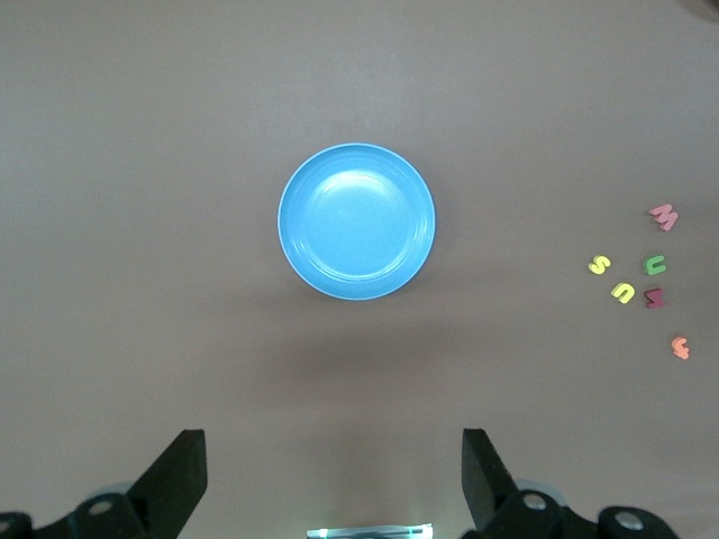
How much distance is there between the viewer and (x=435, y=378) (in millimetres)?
615

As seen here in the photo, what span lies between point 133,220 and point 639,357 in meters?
0.719

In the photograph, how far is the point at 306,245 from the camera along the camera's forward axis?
0.564m

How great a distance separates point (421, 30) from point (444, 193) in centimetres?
19.7

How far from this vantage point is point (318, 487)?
2.138ft

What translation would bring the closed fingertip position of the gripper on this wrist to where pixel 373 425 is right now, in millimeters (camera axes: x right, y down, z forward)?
(26, 156, 466)

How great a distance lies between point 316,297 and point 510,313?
0.875 feet

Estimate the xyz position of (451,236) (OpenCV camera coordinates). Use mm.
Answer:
(116, -50, 574)

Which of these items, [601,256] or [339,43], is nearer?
[339,43]

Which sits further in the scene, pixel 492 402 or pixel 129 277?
pixel 492 402

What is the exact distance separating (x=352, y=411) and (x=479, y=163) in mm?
383

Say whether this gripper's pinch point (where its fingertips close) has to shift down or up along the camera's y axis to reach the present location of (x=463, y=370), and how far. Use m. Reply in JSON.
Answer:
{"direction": "down", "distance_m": 0.072}

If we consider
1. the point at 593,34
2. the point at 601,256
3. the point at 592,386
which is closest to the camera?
the point at 593,34

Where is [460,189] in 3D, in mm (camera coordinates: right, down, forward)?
(125, -110, 561)

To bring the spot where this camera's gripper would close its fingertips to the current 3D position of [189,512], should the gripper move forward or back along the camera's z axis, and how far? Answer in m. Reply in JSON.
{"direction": "back", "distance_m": 0.030}

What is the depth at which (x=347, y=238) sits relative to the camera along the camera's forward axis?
567 mm

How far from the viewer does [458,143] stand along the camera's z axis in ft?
1.801

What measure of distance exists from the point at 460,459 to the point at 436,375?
141mm

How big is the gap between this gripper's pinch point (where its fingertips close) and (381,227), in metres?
0.420

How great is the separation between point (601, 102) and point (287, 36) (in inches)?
15.62

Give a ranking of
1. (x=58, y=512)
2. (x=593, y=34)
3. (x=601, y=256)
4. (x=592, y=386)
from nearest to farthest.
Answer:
(x=593, y=34)
(x=601, y=256)
(x=592, y=386)
(x=58, y=512)

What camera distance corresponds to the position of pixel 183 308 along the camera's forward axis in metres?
0.593

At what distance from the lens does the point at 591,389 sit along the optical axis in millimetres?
619

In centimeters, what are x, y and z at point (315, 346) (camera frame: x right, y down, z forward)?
(-6.6, 10.0, 60.4)

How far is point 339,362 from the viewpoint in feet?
2.000

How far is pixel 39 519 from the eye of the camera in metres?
0.660
